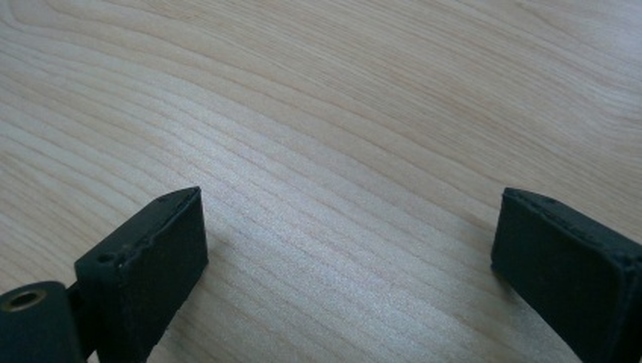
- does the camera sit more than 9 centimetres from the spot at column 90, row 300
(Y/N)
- N
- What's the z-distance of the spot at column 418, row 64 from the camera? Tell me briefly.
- Depth: 13.6 centimetres.
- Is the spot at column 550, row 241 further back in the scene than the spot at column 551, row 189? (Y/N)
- N
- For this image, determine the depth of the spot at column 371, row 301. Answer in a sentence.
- The camera is 9.4 centimetres from the spot at column 371, row 301.
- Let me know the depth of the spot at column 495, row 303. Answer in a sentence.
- I'd say 9.3 centimetres.
